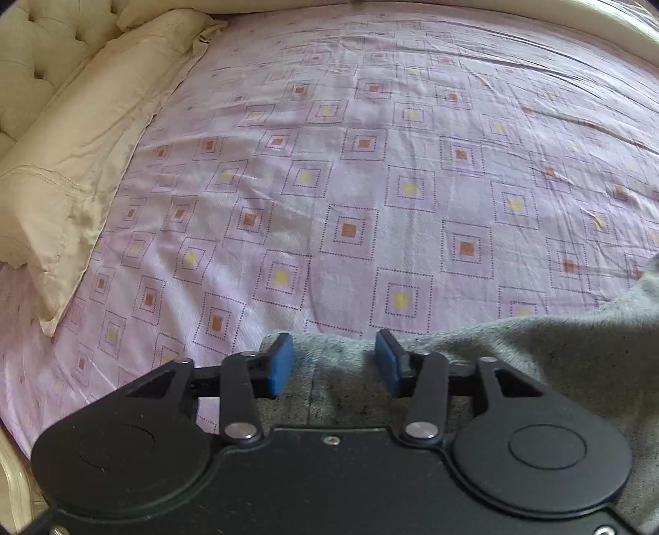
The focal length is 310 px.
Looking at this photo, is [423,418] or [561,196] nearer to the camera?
[423,418]

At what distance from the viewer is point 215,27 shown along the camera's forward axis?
0.466 metres

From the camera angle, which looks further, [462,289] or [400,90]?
[400,90]

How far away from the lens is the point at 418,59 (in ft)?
0.960

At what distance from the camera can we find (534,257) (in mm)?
180

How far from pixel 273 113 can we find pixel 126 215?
0.644 feet

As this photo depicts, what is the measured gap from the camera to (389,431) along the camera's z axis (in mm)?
62

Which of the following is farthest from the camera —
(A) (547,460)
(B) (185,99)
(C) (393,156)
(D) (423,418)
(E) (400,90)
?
(B) (185,99)

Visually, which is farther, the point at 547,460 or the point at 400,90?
the point at 400,90

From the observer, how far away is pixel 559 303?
16.4 centimetres

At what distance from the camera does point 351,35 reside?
1.136 feet

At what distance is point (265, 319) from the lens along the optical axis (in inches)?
7.87

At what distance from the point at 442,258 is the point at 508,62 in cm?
30.6

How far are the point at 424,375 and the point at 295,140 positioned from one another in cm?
23.9

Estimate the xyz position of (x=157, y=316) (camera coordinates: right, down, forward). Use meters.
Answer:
(-0.143, 0.038, 0.219)

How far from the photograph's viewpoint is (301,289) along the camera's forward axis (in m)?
0.204

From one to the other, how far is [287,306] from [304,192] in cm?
9.1

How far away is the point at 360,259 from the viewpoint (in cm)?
20.4

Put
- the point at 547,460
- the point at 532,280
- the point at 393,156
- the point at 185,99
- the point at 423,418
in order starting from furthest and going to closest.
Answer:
the point at 185,99, the point at 393,156, the point at 532,280, the point at 423,418, the point at 547,460

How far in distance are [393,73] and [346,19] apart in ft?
0.726

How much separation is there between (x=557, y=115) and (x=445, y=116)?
13.4 cm

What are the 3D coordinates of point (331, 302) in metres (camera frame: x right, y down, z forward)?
(-0.001, 0.021, 0.196)

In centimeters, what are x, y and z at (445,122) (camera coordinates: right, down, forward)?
(10.2, -13.3, 24.0)
